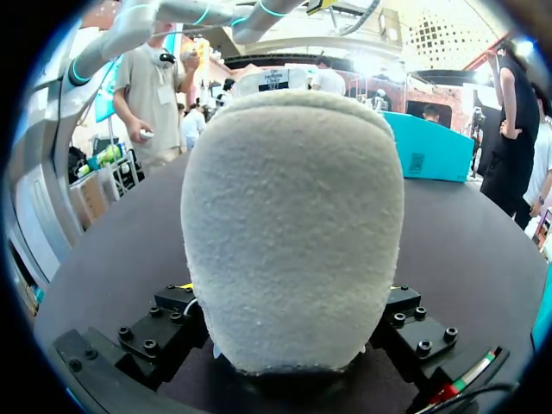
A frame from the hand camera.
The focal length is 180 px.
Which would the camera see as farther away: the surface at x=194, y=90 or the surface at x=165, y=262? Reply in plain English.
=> Looks like the surface at x=194, y=90.
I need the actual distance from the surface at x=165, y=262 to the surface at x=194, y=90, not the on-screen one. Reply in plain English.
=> I'd say 472.0cm.
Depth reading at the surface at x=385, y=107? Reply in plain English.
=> 355.5cm, roughly.
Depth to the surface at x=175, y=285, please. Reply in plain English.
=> It's about 12.6cm away.
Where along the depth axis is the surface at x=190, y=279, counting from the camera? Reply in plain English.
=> It's about 13.4cm away.
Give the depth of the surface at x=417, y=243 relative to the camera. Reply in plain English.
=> About 16.6cm.
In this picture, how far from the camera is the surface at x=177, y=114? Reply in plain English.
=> The depth is 74.4cm.
